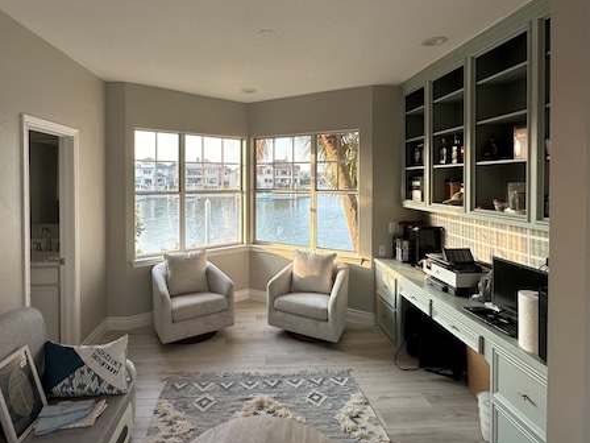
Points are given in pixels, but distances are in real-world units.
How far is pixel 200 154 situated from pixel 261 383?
2.76 meters

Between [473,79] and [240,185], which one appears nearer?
[473,79]

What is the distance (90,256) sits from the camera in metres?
3.53

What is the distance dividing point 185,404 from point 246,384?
51 cm

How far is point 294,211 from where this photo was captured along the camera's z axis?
483 centimetres

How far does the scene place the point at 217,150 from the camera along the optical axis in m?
4.75

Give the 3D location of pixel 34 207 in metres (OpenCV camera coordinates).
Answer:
(-2.91, -0.16, 3.89)

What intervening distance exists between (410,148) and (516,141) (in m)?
1.72

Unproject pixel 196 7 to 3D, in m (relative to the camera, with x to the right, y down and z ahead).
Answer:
(-0.59, -1.28, 2.05)

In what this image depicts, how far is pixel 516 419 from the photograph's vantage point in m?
2.14

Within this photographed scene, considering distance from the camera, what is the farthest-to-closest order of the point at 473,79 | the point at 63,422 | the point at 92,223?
the point at 92,223
the point at 473,79
the point at 63,422

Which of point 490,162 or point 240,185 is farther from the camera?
point 240,185

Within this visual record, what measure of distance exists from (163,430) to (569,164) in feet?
8.66

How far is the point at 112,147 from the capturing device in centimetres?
380

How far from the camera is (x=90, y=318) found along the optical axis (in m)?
3.59

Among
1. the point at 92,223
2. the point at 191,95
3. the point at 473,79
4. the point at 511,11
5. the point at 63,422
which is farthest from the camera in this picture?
the point at 191,95

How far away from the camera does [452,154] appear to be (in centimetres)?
333

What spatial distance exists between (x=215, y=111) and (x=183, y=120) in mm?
473

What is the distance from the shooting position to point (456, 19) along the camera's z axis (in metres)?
2.41

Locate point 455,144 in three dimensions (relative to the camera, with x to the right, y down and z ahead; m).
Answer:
(1.36, -0.68, 3.27)

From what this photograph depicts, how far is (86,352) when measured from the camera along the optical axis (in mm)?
2183

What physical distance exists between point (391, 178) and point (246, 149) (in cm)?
195

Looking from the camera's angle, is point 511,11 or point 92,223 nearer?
point 511,11
